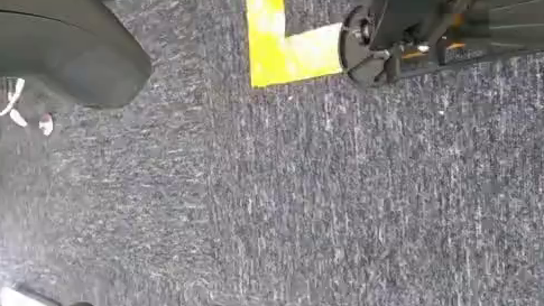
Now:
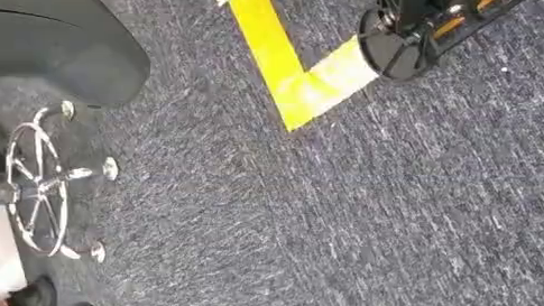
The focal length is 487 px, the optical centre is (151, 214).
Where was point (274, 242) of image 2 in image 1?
[204, 179]
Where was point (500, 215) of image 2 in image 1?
[385, 230]
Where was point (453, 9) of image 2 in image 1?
[421, 47]
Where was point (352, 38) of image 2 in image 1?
[336, 25]
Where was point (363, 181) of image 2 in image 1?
[296, 158]
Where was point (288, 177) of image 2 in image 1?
[236, 128]
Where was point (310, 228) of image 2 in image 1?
[238, 179]
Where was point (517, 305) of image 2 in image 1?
[366, 301]
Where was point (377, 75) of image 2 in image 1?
[342, 70]
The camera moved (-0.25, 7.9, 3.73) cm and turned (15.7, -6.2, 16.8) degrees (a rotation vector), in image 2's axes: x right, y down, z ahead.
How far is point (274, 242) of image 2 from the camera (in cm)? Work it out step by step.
Same point in image 1: (204, 179)
Lens distortion: small
With the camera's turn undone = (204, 179) rotated by (-15.7, 6.2, -16.8) degrees = (266, 290)
Disparity in y = 290 - 242 = 48 px
Pixels from centre = 290 - 214 = 76 px
Depth = (focal length * move down - pixels from centre * move ahead) / disparity = (487 * 7.9 - 76 * 3.73) / 48 = (3847.3 - 283.48) / 48 = 3563.82 / 48 = 74.2 cm
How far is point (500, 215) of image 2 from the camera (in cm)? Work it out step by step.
Same point in image 1: (385, 230)
Lens distortion: small
With the camera's turn undone = (385, 230) rotated by (-15.7, 6.2, -16.8) degrees = (476, 287)
Disparity in y = 287 - 215 = 72 px
Pixels from centre = 287 - 214 = 73 px
Depth = (focal length * move down - pixels from centre * move ahead) / disparity = (487 * 7.9 - 73 * 3.73) / 72 = (3847.3 - 272.29) / 72 = 3575.01 / 72 = 49.7 cm
